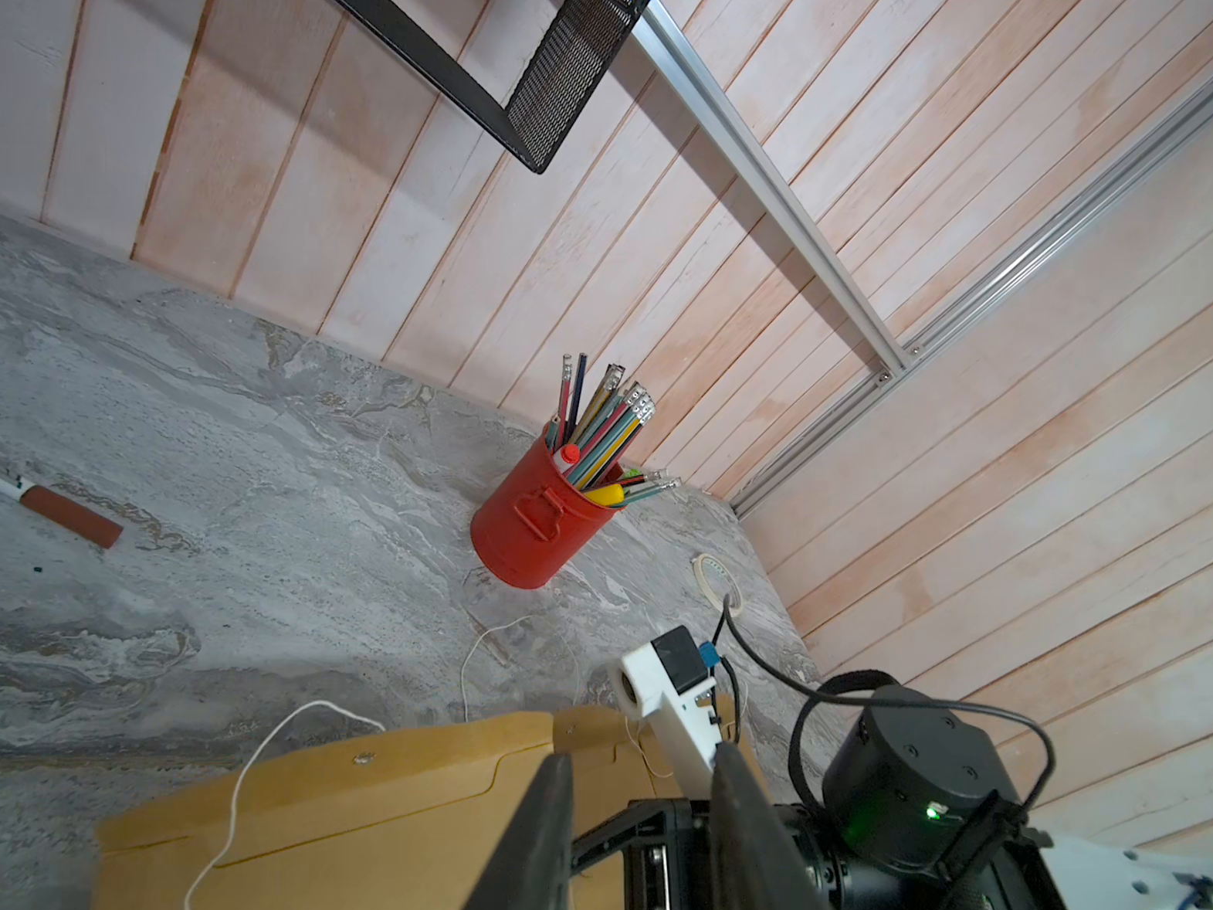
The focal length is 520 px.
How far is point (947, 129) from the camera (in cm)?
62.3
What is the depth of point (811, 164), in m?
0.59
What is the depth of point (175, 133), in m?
0.37
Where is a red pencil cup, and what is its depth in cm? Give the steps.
Pixel: (533, 525)
Endpoints: (498, 486), (571, 558)
Size in pixels = √((571 − 498)² + (558 − 486)²) = 103 px
True size ≈ 8.4 cm
Distance from the camera = focal length × true size ÷ size in pixels = 520 × 8.4 ÷ 103 = 42.4 cm
